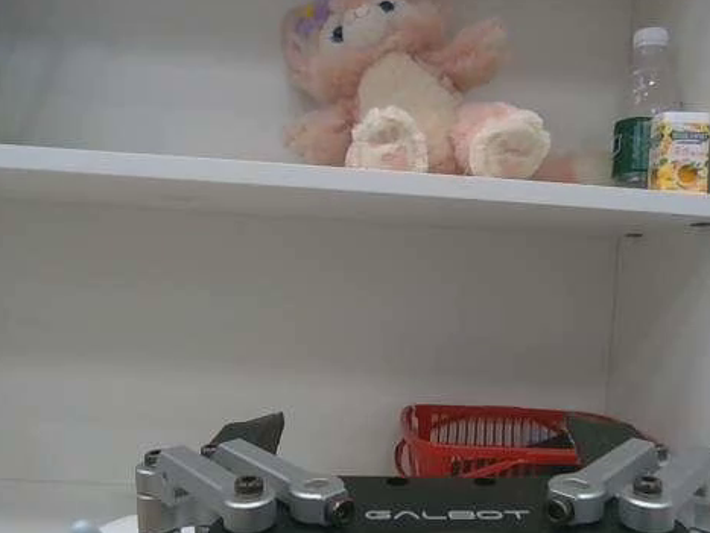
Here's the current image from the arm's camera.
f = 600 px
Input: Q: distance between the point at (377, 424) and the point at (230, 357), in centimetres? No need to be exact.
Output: 19 centimetres
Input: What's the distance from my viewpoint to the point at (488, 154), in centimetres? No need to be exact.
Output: 51 centimetres
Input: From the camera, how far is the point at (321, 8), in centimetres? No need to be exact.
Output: 64 centimetres
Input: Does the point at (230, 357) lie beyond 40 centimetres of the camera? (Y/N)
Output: Y
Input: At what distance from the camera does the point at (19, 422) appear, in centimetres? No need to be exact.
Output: 70 centimetres
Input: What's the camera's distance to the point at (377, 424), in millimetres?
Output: 694 millimetres
